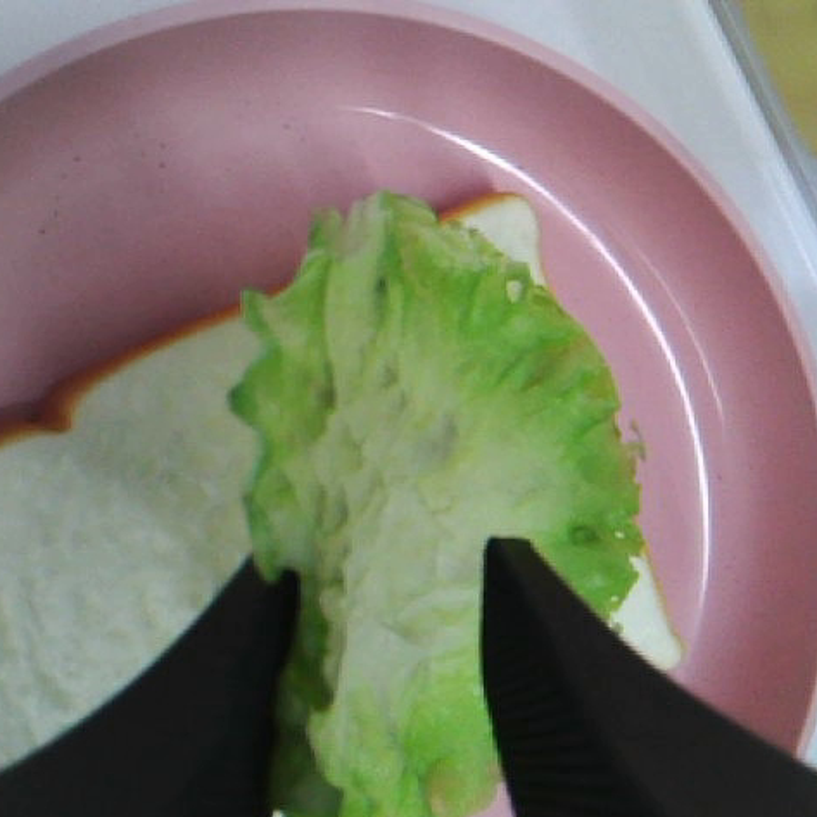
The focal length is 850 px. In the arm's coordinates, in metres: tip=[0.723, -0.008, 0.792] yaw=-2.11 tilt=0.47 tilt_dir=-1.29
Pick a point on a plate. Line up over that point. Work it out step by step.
Plate: pixel (101, 199)
Spot straight below the gripper: (291, 525)
Gap right in the image ~ -0.037 m
Gap up in the image ~ 0.062 m
Image right, in the arm's axes = (cos(yaw), sin(yaw)) = (cos(-2.11), sin(-2.11)) = (-0.513, -0.858)
Image up, in the arm's axes = (-sin(yaw), cos(yaw)) = (0.858, -0.513)
Move = gap right * image right + gap up * image up = -0.037 * (-0.513, -0.858) + 0.062 * (0.858, -0.513) = (0.072, 0.000) m
New position = tip + move = (0.723, -0.008) + (0.072, 0.000) = (0.795, -0.008) m
Length of the move = sqrt(0.072**2 + 0.000**2) = 0.072 m
Lined up to begin with (within 0.02 m)? 0.072 >= 0.02, so no
